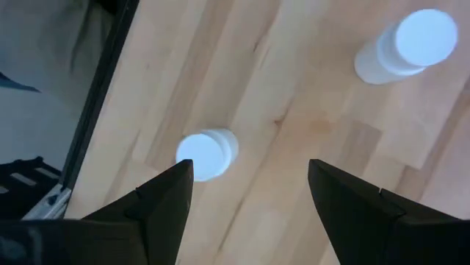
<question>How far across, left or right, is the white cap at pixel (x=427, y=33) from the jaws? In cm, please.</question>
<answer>11.3 centimetres right</answer>
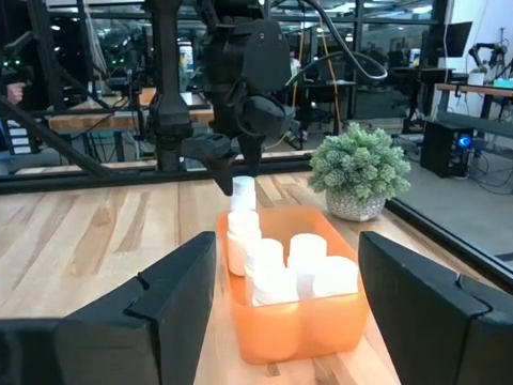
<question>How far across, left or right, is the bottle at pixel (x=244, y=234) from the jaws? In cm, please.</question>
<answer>3.0 centimetres left</answer>
